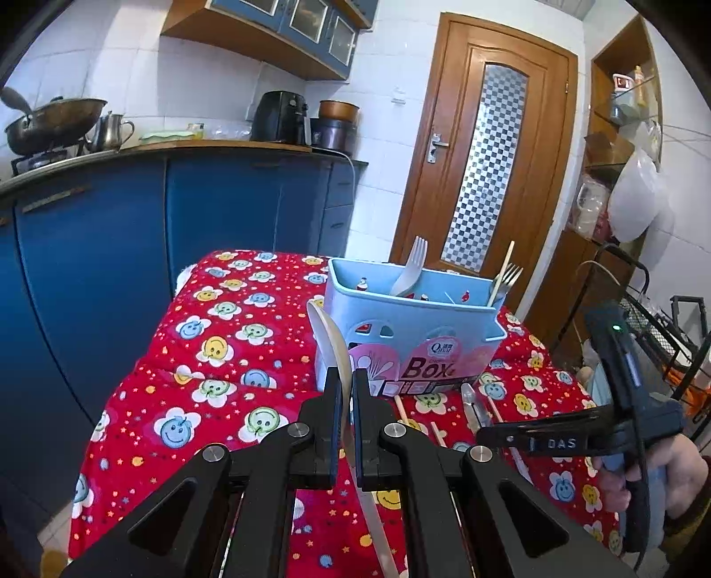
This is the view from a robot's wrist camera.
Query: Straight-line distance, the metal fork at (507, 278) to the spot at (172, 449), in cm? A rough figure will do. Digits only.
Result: 36
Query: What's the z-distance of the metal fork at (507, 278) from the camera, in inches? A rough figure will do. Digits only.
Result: 11
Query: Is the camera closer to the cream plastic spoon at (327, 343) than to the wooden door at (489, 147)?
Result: Yes.
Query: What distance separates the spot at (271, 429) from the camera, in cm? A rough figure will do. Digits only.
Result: 20
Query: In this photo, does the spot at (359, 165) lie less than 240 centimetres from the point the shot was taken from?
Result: Yes.
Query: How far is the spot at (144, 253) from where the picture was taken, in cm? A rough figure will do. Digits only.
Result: 50
